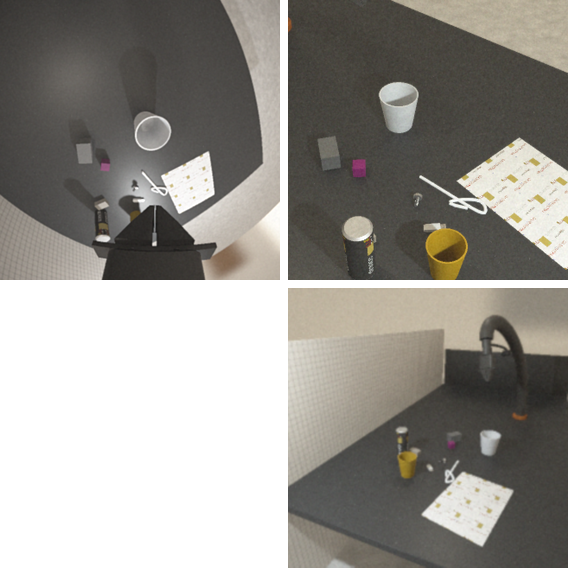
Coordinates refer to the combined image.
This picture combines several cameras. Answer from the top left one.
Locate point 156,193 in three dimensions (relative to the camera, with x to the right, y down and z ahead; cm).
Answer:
(6.7, 21.4, 60.1)

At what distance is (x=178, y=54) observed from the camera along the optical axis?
391 mm

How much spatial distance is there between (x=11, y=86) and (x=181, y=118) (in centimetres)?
53.2

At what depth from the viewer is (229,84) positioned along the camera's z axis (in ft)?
1.51

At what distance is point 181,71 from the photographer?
41.5 centimetres

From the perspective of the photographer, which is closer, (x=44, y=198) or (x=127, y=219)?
(x=44, y=198)

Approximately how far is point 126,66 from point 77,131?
227mm

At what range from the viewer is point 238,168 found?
663 mm

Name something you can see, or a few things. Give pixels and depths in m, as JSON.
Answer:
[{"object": "can", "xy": [101, 225], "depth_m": 0.495}, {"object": "plug", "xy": [138, 199], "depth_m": 0.583}, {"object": "cup", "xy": [151, 131], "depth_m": 0.461}, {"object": "block", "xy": [84, 150], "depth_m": 0.418}]

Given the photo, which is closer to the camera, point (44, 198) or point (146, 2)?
point (146, 2)

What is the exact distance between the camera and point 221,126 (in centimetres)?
53.0

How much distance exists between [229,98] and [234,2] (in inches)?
45.26

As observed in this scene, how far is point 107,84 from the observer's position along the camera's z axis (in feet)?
1.29

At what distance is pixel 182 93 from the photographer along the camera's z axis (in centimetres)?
44.5

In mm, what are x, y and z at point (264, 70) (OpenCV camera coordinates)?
(1221, -728, 1103)

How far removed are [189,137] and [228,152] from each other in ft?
0.76

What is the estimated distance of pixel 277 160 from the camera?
6.018ft
